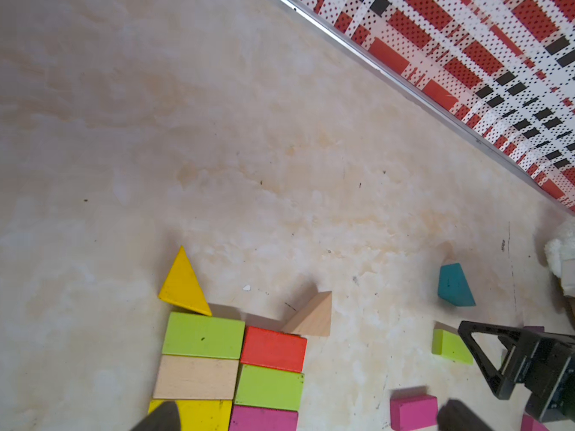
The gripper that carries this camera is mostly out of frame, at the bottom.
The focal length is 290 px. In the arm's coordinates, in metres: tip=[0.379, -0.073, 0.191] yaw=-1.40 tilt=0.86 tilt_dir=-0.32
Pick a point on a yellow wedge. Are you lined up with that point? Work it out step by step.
Yellow wedge: pixel (183, 285)
Where the gripper would land if lowered straight down: (213, 369)
Gap right in the image ~ -0.030 m
Gap up in the image ~ 0.060 m
Image right, in the arm's axes = (cos(yaw), sin(yaw)) = (cos(-1.40), sin(-1.40)) = (0.170, -0.985)
Image up, in the arm's axes = (-sin(yaw), cos(yaw)) = (0.985, 0.170)
Move = gap right * image right + gap up * image up = -0.030 * (0.170, -0.985) + 0.060 * (0.985, 0.170) = (0.054, 0.040) m
Goal = tip + move = (0.379, -0.073) + (0.054, 0.040) = (0.433, -0.033) m
Length of the move = sqrt(0.054**2 + 0.040**2) = 0.067 m
Lined up (within 0.02 m)? 0.067 >= 0.02, so no
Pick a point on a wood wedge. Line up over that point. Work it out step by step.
Wood wedge: pixel (311, 318)
Where the gripper would land if lowered straight down: (213, 369)
Gap right in the image ~ 0.082 m
Gap up in the image ~ 0.040 m
Image right, in the arm's axes = (cos(yaw), sin(yaw)) = (cos(-1.40), sin(-1.40)) = (0.170, -0.985)
Image up, in the arm's axes = (-sin(yaw), cos(yaw)) = (0.985, 0.170)
Move = gap right * image right + gap up * image up = 0.082 * (0.170, -0.985) + 0.040 * (0.985, 0.170) = (0.053, -0.074) m
Goal = tip + move = (0.379, -0.073) + (0.053, -0.074) = (0.432, -0.147) m
Length of the move = sqrt(0.053**2 + (-0.074)**2) = 0.091 m
Lined up to begin with (within 0.02 m)? 0.091 >= 0.02, so no
